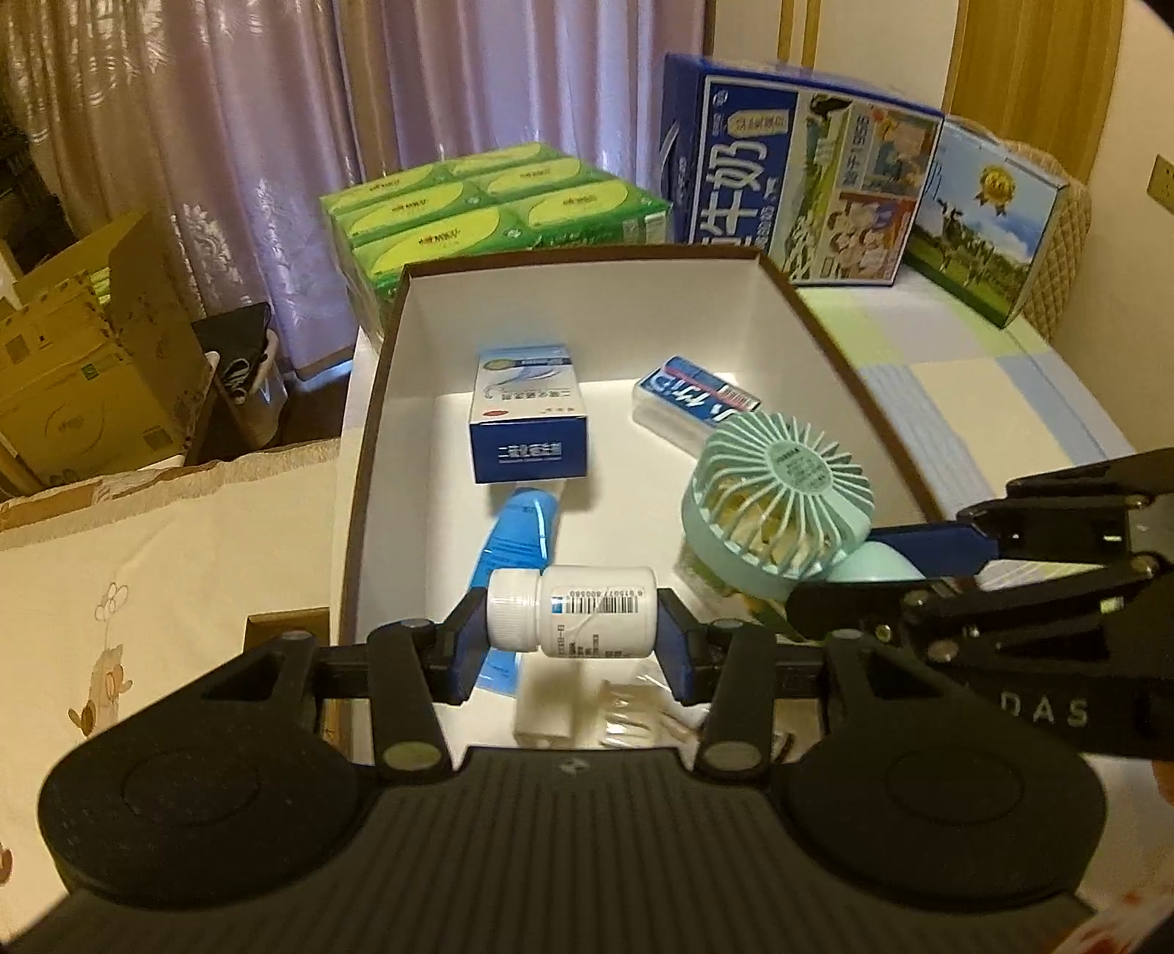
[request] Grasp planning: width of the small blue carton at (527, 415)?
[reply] It's about 0.063 m across.
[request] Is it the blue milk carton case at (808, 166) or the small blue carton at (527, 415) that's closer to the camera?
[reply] The small blue carton is the nearer one.
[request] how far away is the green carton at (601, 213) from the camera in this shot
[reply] Roughly 0.420 m from the viewpoint.
